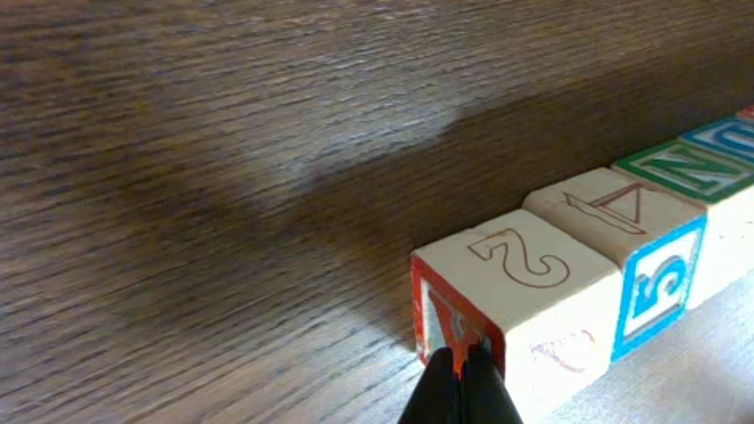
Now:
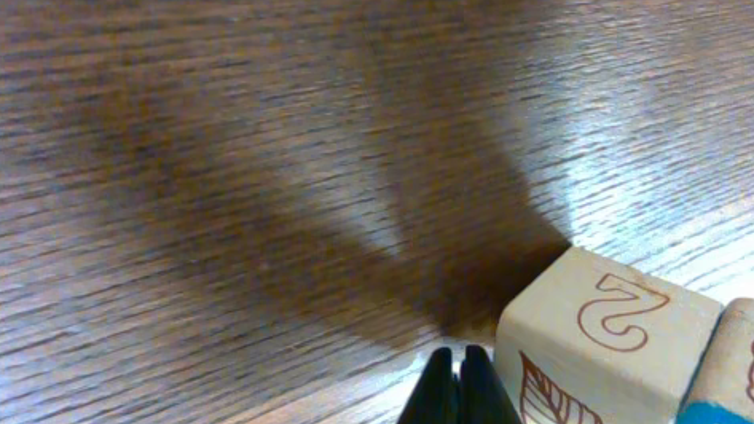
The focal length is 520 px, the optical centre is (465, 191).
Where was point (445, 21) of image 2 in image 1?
[163, 24]
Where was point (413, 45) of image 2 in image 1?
[124, 53]
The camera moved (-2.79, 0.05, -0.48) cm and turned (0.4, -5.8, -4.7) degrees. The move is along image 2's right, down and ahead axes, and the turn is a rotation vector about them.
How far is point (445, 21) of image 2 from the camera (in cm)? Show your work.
In image 1: (163, 24)
Lens distortion: small
Corrected for the turn = (163, 24) rotated by (-0.4, 5.8, 4.7) degrees = (244, 15)
Disparity in x = 244 − 445 = -201 px
Pixels from centre = 244 − 465 = -221 px
Depth = (focal length × move right − pixels from centre × move ahead) ÷ disparity = (520 × (-2.79) − (-221) × (-0.48)) ÷ (-201) = (-1450.8 − 106.08) ÷ (-201) = -1556.88 ÷ (-201) = 7.7 cm
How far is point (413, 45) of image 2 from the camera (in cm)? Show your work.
In image 1: (124, 53)
Lens distortion: small
Corrected for the turn = (124, 53) rotated by (-0.4, 5.8, 4.7) degrees = (207, 41)
Disparity in x = 207 − 413 = -206 px
Pixels from centre = 207 − 465 = -258 px
Depth = (focal length × move right − pixels from centre × move ahead) ÷ disparity = (520 × (-2.79) − (-258) × (-0.48)) ÷ (-206) = (-1450.8 − 123.84) ÷ (-206) = -1574.64 ÷ (-206) = 7.6 cm
